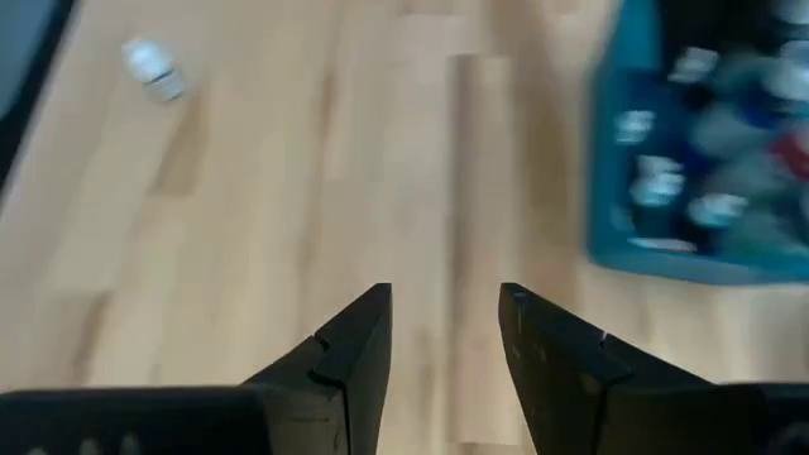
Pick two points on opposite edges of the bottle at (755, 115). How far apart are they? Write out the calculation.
Actual size ≈ 3.0 cm
Opposite edges: (739, 96), (773, 138)
Size in the image = sqrt((773 - 739)^2 + (138 - 96)^2) = 54 px
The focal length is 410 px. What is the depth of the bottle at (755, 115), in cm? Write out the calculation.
Depth = focal length * actual size / size in the image = 410 * 3.0 / 54 = 22.8 cm
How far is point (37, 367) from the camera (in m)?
0.252
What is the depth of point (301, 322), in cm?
26.2
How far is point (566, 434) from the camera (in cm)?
7.0
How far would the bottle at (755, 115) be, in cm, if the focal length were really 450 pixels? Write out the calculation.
Depth = focal length * actual size / size in the image = 450 * 3.0 / 54 = 25.0 cm
